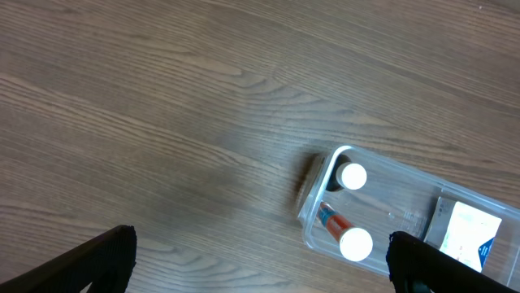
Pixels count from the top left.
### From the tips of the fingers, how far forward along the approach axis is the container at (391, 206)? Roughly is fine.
10 in.

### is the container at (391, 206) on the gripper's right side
Yes.

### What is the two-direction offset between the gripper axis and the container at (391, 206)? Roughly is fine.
Right 8 in / down 8 in.

